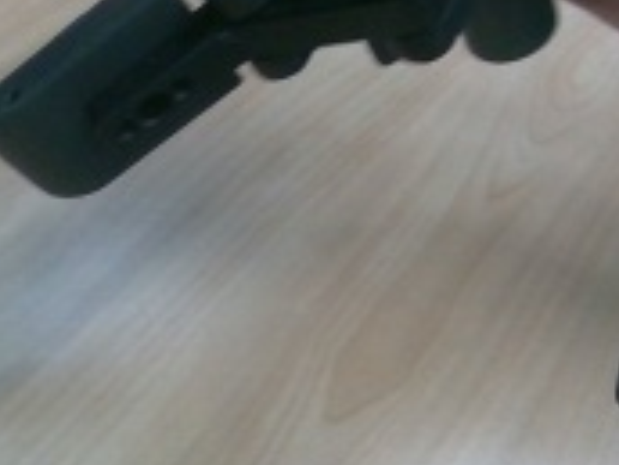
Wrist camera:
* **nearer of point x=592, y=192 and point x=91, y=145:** Point x=91, y=145
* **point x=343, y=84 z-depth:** 35 centimetres
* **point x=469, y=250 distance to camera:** 31 centimetres
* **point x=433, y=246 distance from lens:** 31 centimetres
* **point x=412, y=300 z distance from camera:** 29 centimetres
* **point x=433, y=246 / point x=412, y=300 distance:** 3 centimetres
